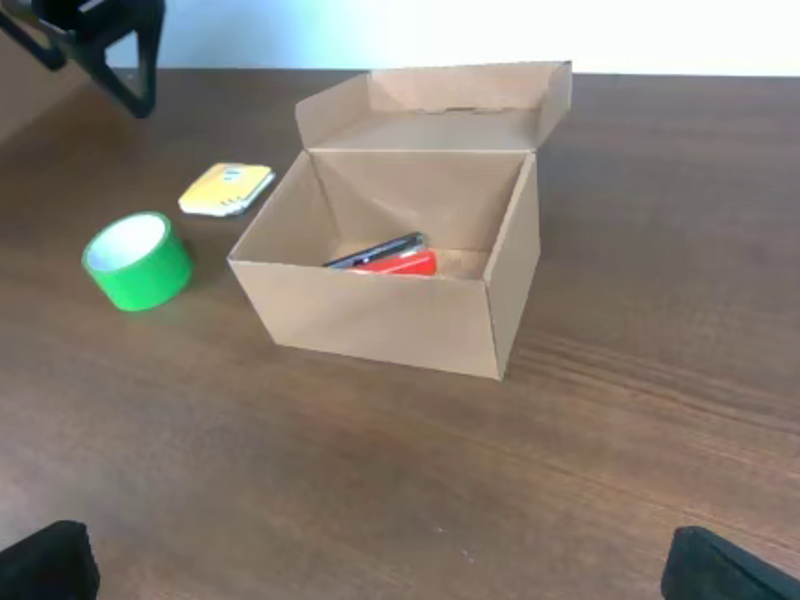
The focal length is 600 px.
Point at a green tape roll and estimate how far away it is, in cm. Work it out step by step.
Pixel: (137, 265)
Endpoints: (100, 288), (177, 237)
Apparent span = √((177 − 100)² + (288 − 237)²) = 92 px
Real span ≈ 8.6 cm
Depth = focal length × real span ÷ apparent span = 600 × 8.6 ÷ 92 = 56.1 cm
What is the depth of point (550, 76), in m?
0.49
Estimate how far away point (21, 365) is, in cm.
56.9
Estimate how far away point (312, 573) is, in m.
0.37
